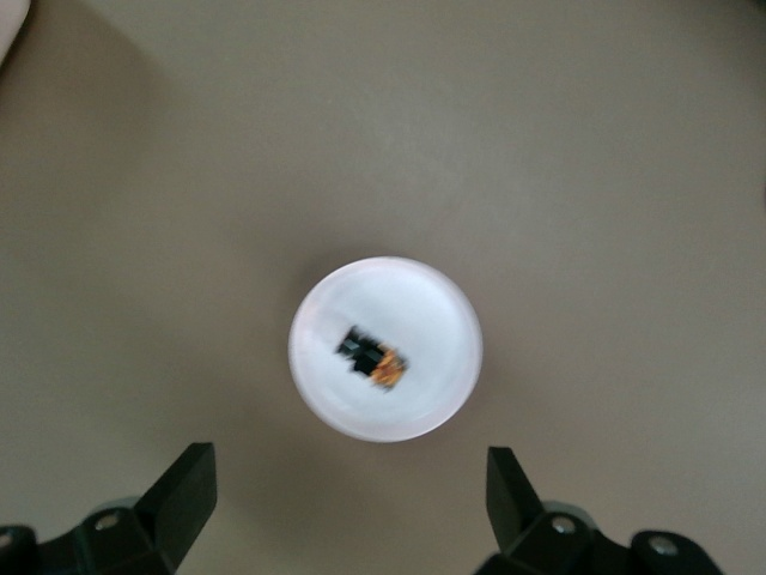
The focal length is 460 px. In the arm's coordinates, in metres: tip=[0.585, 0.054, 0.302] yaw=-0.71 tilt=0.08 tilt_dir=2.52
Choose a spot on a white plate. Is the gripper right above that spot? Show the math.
White plate: at (397, 300)
Going straight down, the gripper lands at: (396, 313)
Gap right in the image ~ 0.002 m
Gap up in the image ~ 0.013 m
Image right, in the arm's axes = (cos(yaw), sin(yaw)) = (cos(-0.71), sin(-0.71)) = (0.758, -0.652)
Image up, in the arm's axes = (-sin(yaw), cos(yaw)) = (0.652, 0.758)
Move = gap right * image right + gap up * image up = 0.002 * (0.758, -0.652) + 0.013 * (0.652, 0.758) = (0.010, 0.009) m
New position = tip + move = (0.585, 0.054) + (0.010, 0.009) = (0.595, 0.063) m
Length of the move = sqrt(0.010**2 + 0.009**2) = 0.013 m
Lined up (within 0.02 m)? 0.013 < 0.02, so yes
